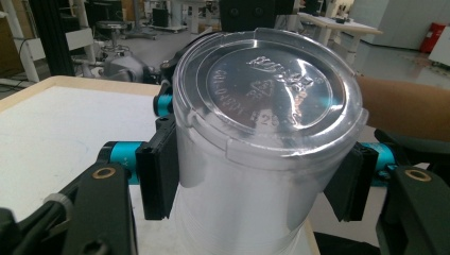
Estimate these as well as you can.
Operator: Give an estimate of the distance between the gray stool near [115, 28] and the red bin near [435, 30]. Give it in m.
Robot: 5.591 meters
